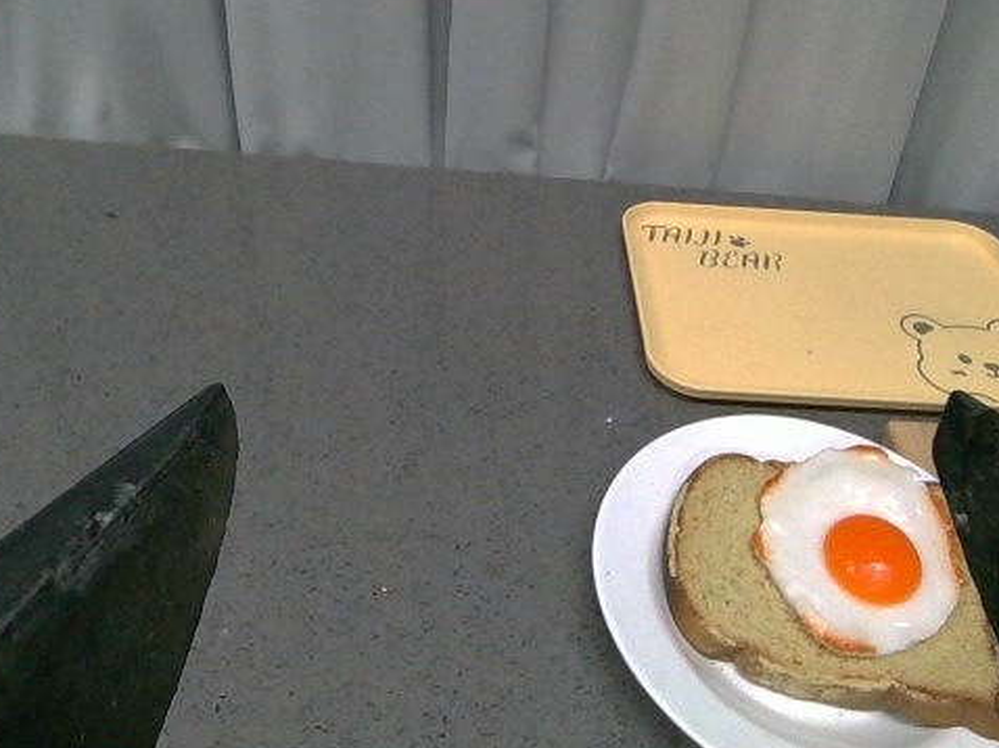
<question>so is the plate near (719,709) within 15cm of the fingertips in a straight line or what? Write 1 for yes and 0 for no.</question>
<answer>0</answer>
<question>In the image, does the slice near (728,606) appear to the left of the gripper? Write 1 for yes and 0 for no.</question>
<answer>0</answer>
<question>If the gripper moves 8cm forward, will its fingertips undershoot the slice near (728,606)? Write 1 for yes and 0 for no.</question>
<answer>1</answer>
